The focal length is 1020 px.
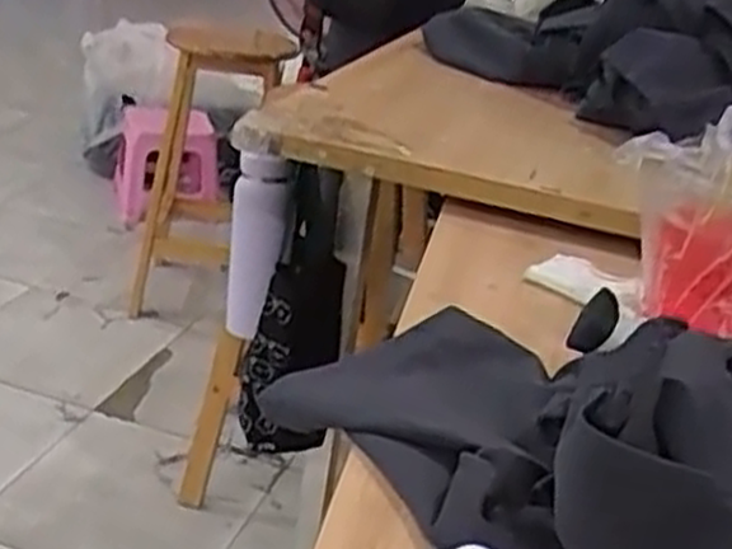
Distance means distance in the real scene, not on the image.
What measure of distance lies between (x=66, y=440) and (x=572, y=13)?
3.962 ft

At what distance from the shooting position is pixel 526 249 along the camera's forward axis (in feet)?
3.23

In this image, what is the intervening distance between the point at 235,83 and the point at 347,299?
5.005 feet

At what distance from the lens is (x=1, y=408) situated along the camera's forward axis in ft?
6.55

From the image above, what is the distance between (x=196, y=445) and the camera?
71.77 inches

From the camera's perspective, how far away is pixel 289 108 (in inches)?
45.83

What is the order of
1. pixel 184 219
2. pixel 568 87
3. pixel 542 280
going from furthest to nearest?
1. pixel 184 219
2. pixel 568 87
3. pixel 542 280

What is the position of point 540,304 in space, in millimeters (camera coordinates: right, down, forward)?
(155, 26, 902)

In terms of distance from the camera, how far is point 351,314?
1.46m

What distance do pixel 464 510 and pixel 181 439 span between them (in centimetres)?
147.2

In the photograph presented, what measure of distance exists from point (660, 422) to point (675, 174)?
352 mm

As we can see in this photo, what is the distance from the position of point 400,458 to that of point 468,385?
107 mm

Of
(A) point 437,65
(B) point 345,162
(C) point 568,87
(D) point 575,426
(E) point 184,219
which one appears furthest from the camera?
(E) point 184,219

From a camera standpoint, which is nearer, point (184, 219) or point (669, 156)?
point (669, 156)

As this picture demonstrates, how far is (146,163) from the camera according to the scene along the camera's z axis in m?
2.81

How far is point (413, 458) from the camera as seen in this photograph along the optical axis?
62.2 centimetres

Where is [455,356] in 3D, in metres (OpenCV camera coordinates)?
(0.065, 0.059, 0.738)

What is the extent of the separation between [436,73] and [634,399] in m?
1.01

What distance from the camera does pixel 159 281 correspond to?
8.333 feet

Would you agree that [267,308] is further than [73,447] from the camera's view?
No

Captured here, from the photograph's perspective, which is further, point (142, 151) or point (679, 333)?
point (142, 151)

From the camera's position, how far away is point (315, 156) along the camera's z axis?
3.492 ft

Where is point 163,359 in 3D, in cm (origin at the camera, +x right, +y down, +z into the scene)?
(-43.7, 18.2, 219.2)
